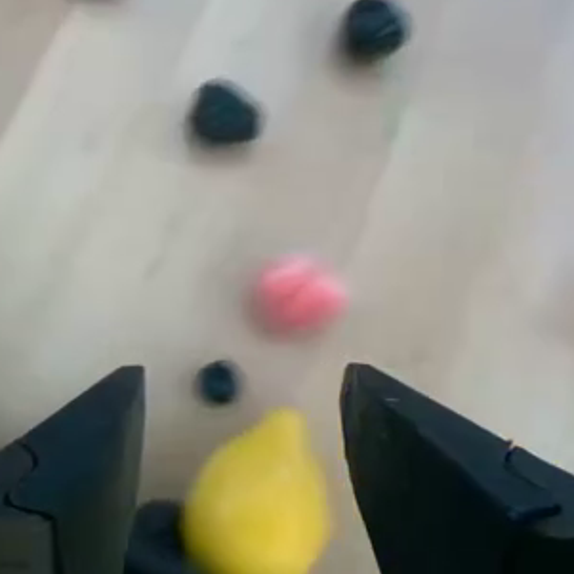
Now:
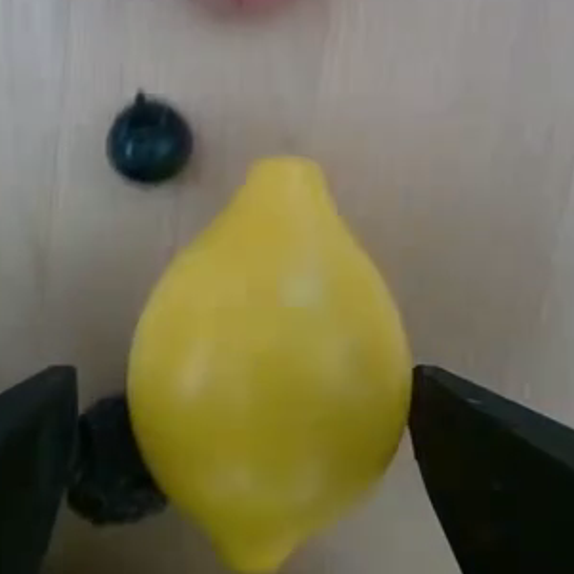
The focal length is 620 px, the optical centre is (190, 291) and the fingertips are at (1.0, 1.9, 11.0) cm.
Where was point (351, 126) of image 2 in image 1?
[320, 403]
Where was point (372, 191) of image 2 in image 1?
[327, 441]
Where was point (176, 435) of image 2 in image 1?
[209, 538]
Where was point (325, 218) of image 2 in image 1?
[300, 450]
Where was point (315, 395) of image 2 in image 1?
[282, 539]
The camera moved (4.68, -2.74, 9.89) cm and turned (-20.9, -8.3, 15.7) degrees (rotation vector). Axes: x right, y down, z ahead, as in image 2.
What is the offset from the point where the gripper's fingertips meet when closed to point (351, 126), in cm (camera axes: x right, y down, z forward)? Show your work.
Same point in image 1: (320, 403)
Lens distortion: small
Corrected for the turn = (320, 403) rotated by (20.9, 8.3, -15.7) degrees = (415, 122)
Shift in x = 415 − 351 = 64 px
Pixels from centre = 415 − 190 = 225 px
Depth = (focal length × move right − pixels from centre × move ahead) / shift = (620 × 4.68 − 225 × 9.89) / 64 = (2901.6 − 2225.25) / 64 = 676.35 / 64 = 10.6 cm
Right of the camera = (x − centre x) × depth / focal length = (351 − 190) × 10.6 / 620 = 2.8 cm
Down from the camera = (y − centre y) × depth / focal length = (126 − 291) × 10.6 / 620 = -2.8 cm
From the fingertips = (right, down, depth) − fingertips = (2.8, -2.8, 10.6) − (1.0, 1.9, 11.0) = (1.8, -4.7, -0.4) cm
Would closing now pinch that exact spot? no
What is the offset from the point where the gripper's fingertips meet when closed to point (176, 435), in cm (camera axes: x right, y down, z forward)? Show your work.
Same point in image 1: (209, 538)
Lens distortion: small
Corrected for the turn = (209, 538) rotated by (20.9, 8.3, -15.7) degrees = (329, 279)
Shift in y = 279 − 435 = -156 px
Pixels from centre = 279 − 291 = -12 px
Depth = (focal length × move down − pixels from centre × move ahead) / shift = (620 × (-2.74) − (-12) × 9.89) / (-156) = (-1698.8 − (-118.68)) / (-156) = -1580.12 / (-156) = 10.1 cm
Right of the camera = (x − centre x) × depth / focal length = (176 − 190) × 10.1 / 620 = -0.2 cm
Down from the camera = (y − centre y) × depth / focal length = (435 − 291) × 10.1 / 620 = 2.3 cm
From the fingertips = (right, down, depth) − fingertips = (-0.2, 2.3, 10.1) − (1.0, 1.9, 11.0) = (-1.2, 0.4, -0.9) cm
Would closing now pinch that exact spot? yes
